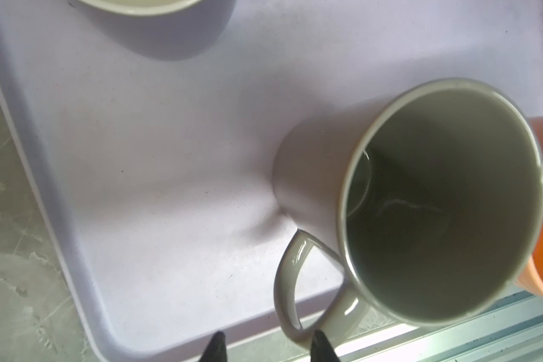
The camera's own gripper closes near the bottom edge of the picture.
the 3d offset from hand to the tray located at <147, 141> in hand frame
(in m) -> Left: 0.075 m / up: 0.029 m / forward: 0.114 m
